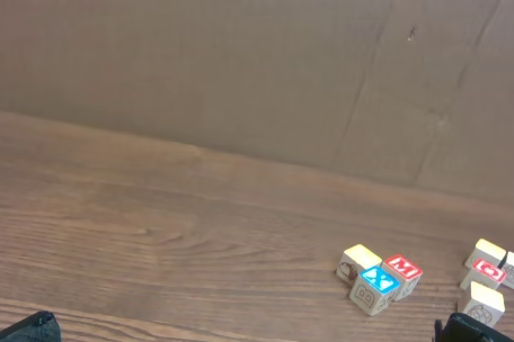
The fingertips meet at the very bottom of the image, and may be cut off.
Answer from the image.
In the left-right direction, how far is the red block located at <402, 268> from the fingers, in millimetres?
159 mm right
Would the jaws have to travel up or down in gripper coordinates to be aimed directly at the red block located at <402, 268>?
down
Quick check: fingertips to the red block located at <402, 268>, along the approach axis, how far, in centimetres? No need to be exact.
~23 cm
